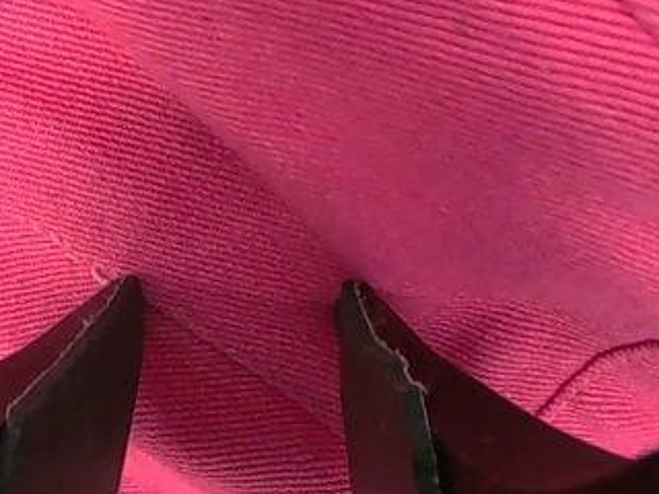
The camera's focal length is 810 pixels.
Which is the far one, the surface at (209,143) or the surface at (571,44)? surface at (209,143)
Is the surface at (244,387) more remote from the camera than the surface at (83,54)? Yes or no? Yes.
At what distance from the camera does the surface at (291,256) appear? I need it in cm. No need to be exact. 15
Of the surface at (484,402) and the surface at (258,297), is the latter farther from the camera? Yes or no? Yes.
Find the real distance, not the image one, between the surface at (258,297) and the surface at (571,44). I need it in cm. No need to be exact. 7
